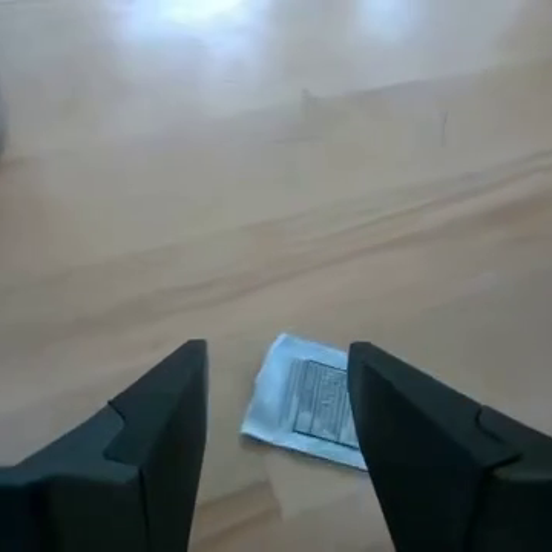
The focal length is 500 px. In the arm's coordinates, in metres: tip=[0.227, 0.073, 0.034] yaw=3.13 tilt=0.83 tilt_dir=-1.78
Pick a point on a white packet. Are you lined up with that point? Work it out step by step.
White packet: at (299, 413)
Where the gripper would land if it went straight down: (249, 403)
Offset right in the picture ≈ 0.015 m
Offset up in the picture ≈ -0.003 m
Picture right, in the arm's axes = (cos(yaw), sin(yaw)) = (cos(3.13), sin(3.13)) = (-1.000, 0.012)
Picture up, in the arm's axes = (-sin(yaw), cos(yaw)) = (-0.012, -1.000)
Move = offset right * picture right + offset up * picture up = 0.015 * (-1.000, 0.012) + (-0.003) * (-0.012, -1.000) = (-0.015, 0.003) m
Goal = tip + move = (0.227, 0.073) + (-0.015, 0.003) = (0.212, 0.076) m
Length of the move = sqrt((-0.015)^2 + 0.003^2) = 0.015 m
Lined up (within 0.02 m)? 0.015 < 0.02, so yes
